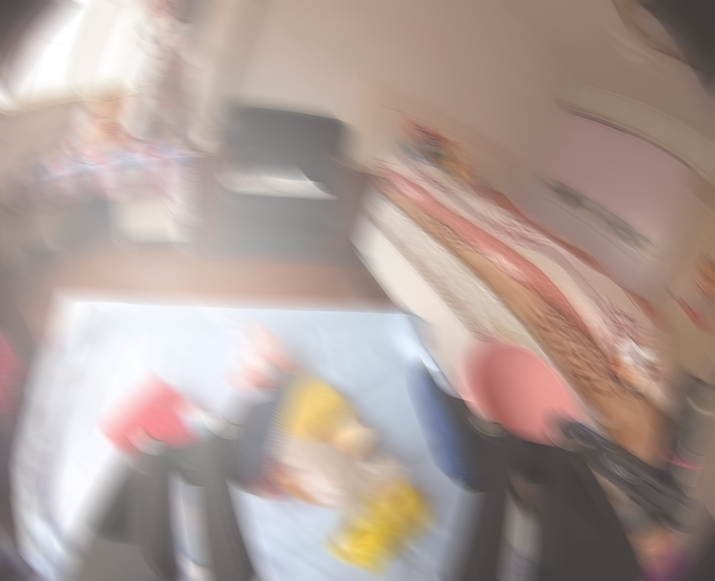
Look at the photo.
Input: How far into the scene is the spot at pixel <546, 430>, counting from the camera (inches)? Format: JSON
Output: {"answer_in": 13.6}
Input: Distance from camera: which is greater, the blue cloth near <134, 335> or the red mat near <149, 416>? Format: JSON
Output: {"answer": "blue cloth"}
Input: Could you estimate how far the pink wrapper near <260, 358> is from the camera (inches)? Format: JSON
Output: {"answer_in": 10.0}
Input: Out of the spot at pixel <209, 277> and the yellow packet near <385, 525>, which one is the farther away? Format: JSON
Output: {"answer": "spot at pixel <209, 277>"}
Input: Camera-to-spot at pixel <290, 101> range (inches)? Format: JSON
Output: {"answer_in": 56.5}
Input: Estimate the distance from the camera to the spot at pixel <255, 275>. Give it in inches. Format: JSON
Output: {"answer_in": 48.6}
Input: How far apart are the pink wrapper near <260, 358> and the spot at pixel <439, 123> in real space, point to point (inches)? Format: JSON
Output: {"answer_in": 85.2}
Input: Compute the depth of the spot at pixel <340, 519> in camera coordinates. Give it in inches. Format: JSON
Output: {"answer_in": 7.1}
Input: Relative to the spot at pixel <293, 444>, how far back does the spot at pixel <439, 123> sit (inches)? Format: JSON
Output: {"answer_in": 60.3}
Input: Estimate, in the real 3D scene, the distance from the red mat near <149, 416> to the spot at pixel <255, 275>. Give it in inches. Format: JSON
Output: {"answer_in": 44.3}
